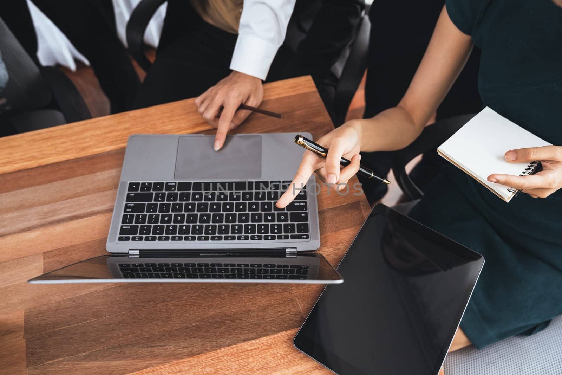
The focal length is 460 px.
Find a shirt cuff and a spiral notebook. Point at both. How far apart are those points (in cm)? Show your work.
Shirt cuff: at (253, 56), depth: about 80.5 cm
Spiral notebook: at (490, 149), depth: about 58.6 cm
Offset across the image: about 36.7 cm
Depth offset = 80.5 - 58.6 = 21.9 cm
Distance = sqrt(offset across the image^2 + depth offset^2) = sqrt(36.7^2 + 21.9^2) = 42.7 cm
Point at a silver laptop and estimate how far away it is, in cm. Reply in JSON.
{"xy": [210, 207], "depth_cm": 62.3}
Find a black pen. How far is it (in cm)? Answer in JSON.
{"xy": [341, 161], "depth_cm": 61.2}
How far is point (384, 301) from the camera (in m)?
0.565
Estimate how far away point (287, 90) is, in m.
0.762
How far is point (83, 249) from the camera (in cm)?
61.0
